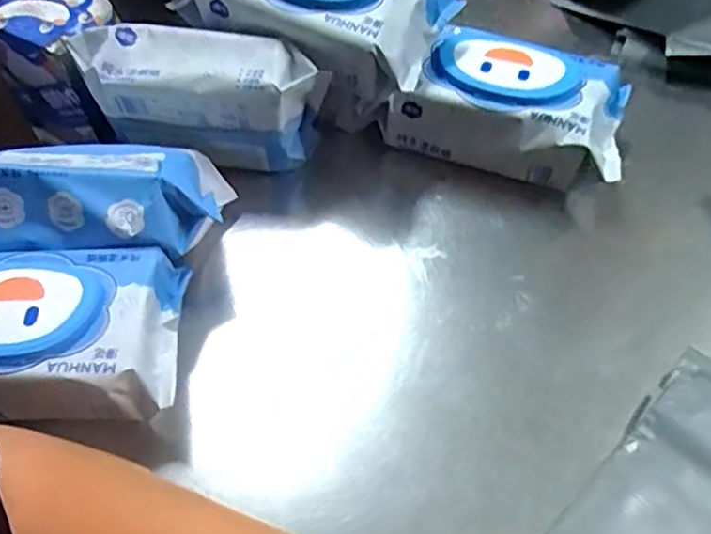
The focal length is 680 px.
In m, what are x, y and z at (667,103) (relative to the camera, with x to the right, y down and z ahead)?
(0.272, -0.144, 0.628)

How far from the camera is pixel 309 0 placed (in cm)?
49.1

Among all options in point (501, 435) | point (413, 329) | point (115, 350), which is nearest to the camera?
point (115, 350)

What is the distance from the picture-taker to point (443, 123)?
21.75 inches

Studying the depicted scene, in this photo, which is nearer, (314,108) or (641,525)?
(641,525)

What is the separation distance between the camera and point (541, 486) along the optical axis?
1.381 feet

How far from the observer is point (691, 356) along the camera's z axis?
474 millimetres

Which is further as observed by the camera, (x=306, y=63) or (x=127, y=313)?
(x=306, y=63)

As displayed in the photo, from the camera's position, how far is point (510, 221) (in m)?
0.55

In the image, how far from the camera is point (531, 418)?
0.45 meters

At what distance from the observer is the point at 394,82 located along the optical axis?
0.50 m

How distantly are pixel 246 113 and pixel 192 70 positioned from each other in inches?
2.04

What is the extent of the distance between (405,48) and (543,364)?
0.24 meters

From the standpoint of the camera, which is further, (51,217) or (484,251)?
(484,251)

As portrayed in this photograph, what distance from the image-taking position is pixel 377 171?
0.58 metres

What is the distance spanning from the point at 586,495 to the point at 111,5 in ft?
1.68

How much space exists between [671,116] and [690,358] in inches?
9.75

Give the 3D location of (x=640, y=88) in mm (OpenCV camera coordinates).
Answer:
(251, -159, 633)

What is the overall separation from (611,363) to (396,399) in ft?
0.47

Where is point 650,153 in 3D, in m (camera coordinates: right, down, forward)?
(0.244, -0.095, 0.595)

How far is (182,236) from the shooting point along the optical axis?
454 mm

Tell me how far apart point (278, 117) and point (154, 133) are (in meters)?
0.11

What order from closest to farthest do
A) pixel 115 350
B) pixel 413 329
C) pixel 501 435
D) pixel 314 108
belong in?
pixel 115 350, pixel 501 435, pixel 413 329, pixel 314 108
